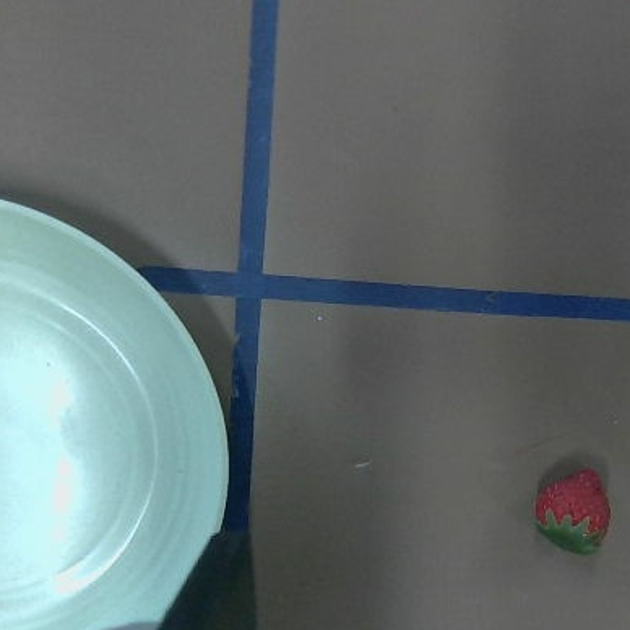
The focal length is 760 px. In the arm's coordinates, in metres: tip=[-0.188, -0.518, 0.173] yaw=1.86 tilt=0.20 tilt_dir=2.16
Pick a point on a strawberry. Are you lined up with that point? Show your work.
Strawberry: pixel (570, 510)
Spot straight below the gripper: (385, 405)
Gap right in the image ≈ 0.075 m
Gap up in the image ≈ -0.044 m
Image right, in the arm's axes = (cos(yaw), sin(yaw)) = (cos(1.86), sin(1.86)) = (-0.285, 0.958)
Image up, in the arm's axes = (-sin(yaw), cos(yaw)) = (-0.958, -0.285)
Move = gap right * image right + gap up * image up = 0.075 * (-0.285, 0.958) + (-0.044) * (-0.958, -0.285) = (0.021, 0.084) m
Target = tip + move = (-0.188, -0.518) + (0.021, 0.084) = (-0.167, -0.434) m
Length of the move = sqrt(0.021^2 + 0.084^2) = 0.087 m
Lined up (within 0.02 m)? 0.087 >= 0.02, so no
